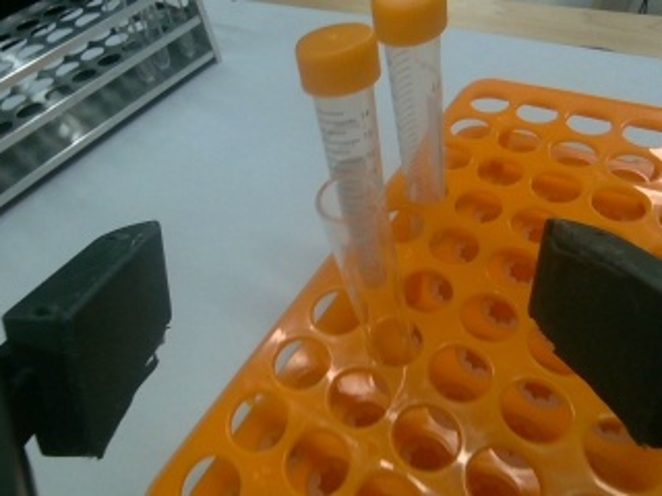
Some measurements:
Question: Report the depth value at pixel column 207, row 391. Tell me briefly.
Answer: Roughly 19.9 cm from the viewpoint.

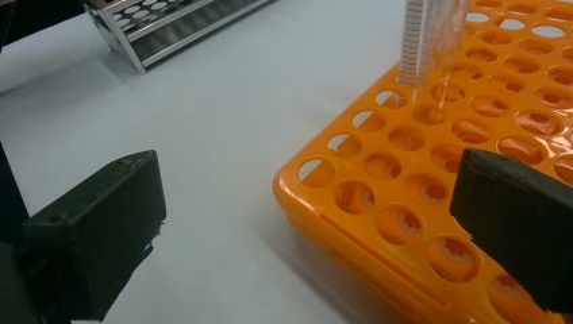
Question: Report the depth value at the counter @ column 223, row 135. Tell me briefly.
Answer: Roughly 24.5 cm from the viewpoint.

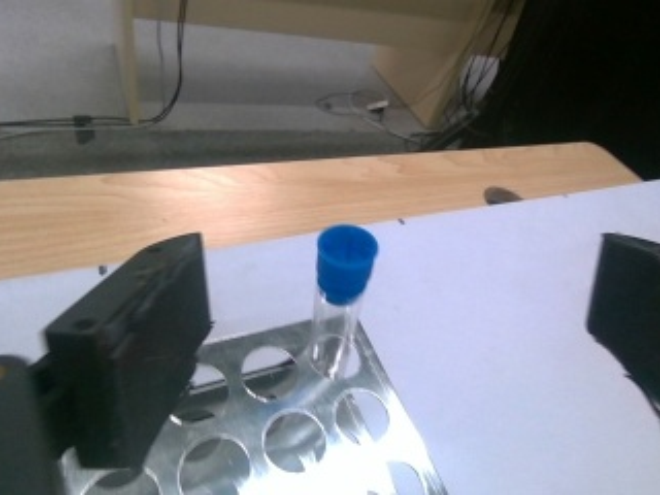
Question: Report the depth value at the metal rack @ column 267, row 434. Tell me briefly.
Answer: Roughly 13.3 cm from the viewpoint.

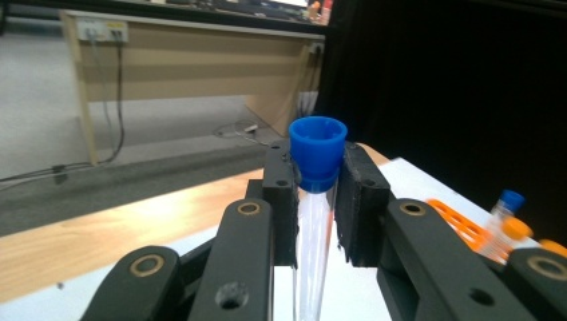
Question: Report the depth value at pixel column 332, row 285. Tell me briefly.
Answer: Roughly 32.4 cm from the viewpoint.

